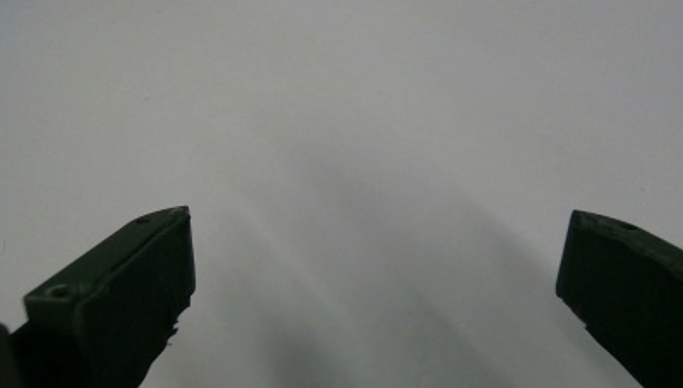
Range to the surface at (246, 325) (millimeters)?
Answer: The depth is 124 mm.
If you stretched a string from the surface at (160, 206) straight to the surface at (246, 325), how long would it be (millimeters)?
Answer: roughly 61 mm
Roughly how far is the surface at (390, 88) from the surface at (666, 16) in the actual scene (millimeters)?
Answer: It's about 186 mm.
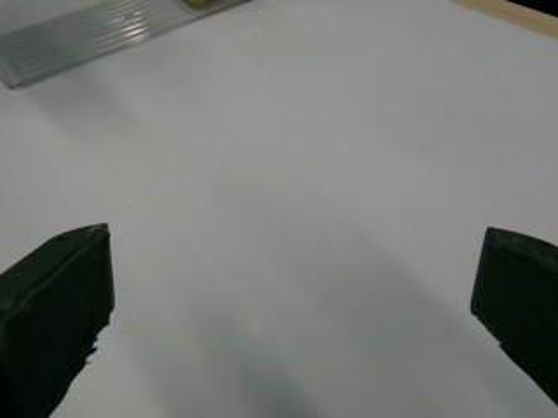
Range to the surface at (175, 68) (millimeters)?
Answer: The depth is 300 mm.
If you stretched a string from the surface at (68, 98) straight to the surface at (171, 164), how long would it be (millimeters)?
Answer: roughly 114 mm
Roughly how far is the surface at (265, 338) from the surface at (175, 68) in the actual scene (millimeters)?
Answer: It's about 229 mm.
